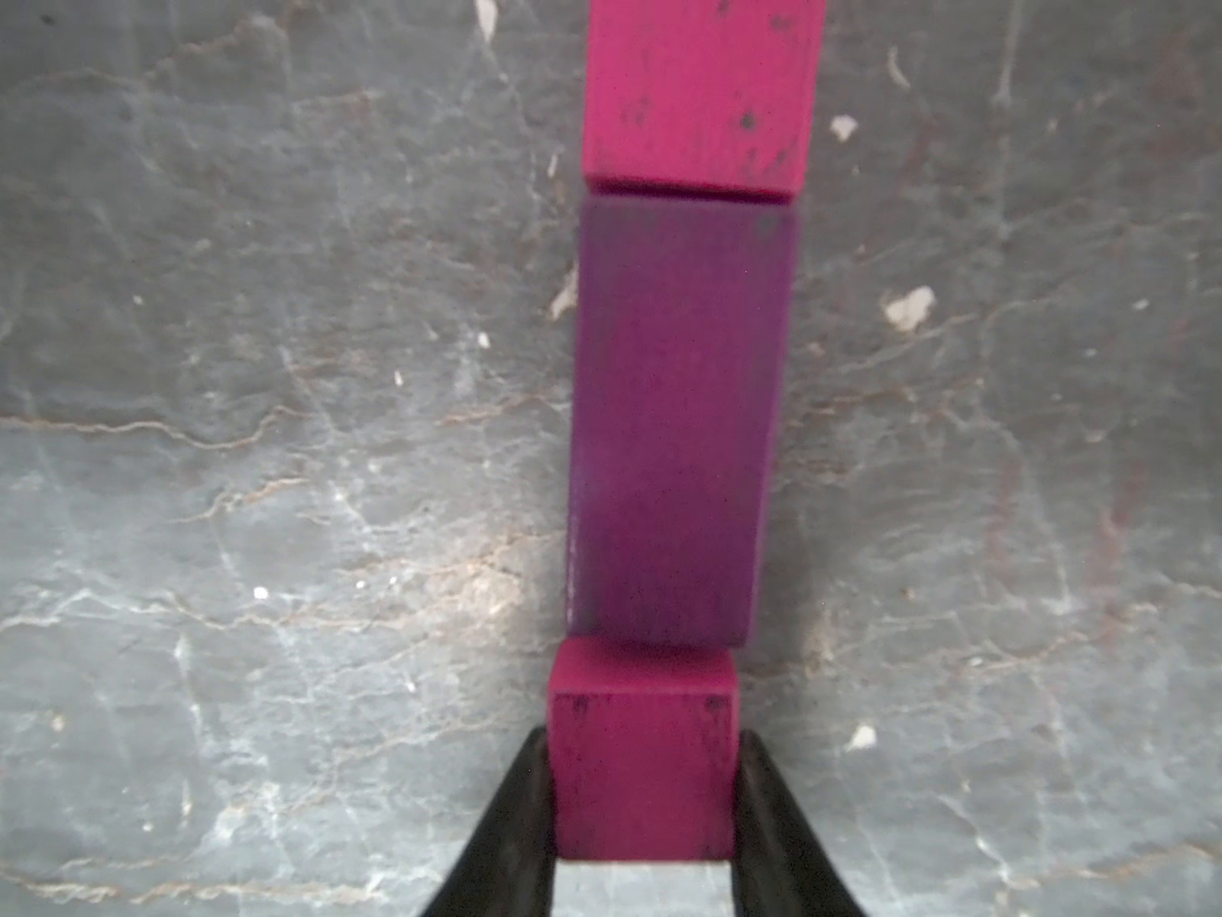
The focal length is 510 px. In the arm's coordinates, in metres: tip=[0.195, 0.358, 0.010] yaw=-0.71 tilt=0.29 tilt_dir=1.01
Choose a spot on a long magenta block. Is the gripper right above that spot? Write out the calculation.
Long magenta block: at (641, 704)
Spot straight below the gripper: (655, 752)
Offset right in the image ≈ -0.002 m
Offset up in the image ≈ 0.018 m
Image right, in the arm's axes = (cos(yaw), sin(yaw)) = (cos(-0.71), sin(-0.71)) = (0.758, -0.652)
Image up, in the arm's axes = (-sin(yaw), cos(yaw)) = (0.652, 0.758)
Move = offset right × image right + offset up × image up = -0.002 × (0.758, -0.652) + 0.018 × (0.652, 0.758) = (0.010, 0.015) m
Goal = tip + move = (0.195, 0.358) + (0.010, 0.015) = (0.205, 0.373) m
Distance to move = √(0.010² + 0.015²) = 0.018 m
Lined up (within 0.02 m)? 0.018 < 0.02, so yes
